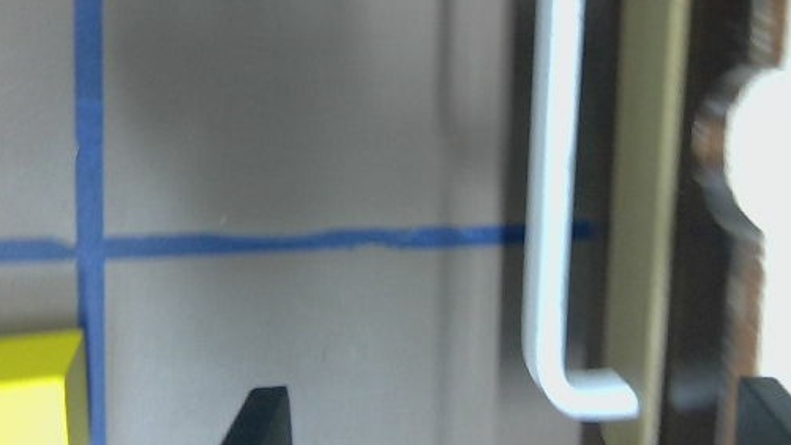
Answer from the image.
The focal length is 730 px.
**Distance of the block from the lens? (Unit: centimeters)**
27.3 centimeters

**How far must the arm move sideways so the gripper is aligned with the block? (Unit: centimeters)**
Left by 17.7 centimeters

